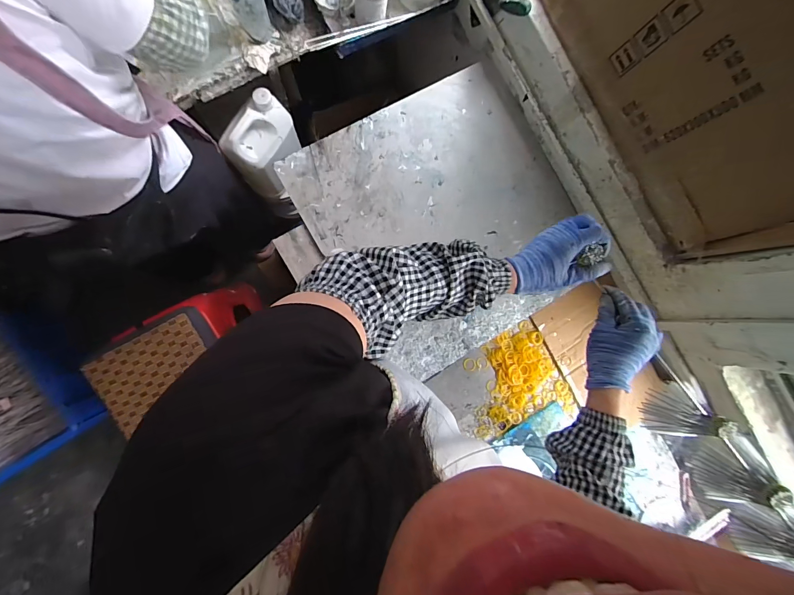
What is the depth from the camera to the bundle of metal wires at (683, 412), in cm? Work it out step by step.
Opposite edges: (640, 417), (737, 427)
True size across the view ≈ 15.1 cm
Apparent size = √((737 - 640)² + (427 - 417)²) = 98 px
Focal length ≈ 360 px
Depth = focal length · true size / apparent size = 360 · 15.1 / 98 = 55.5 cm
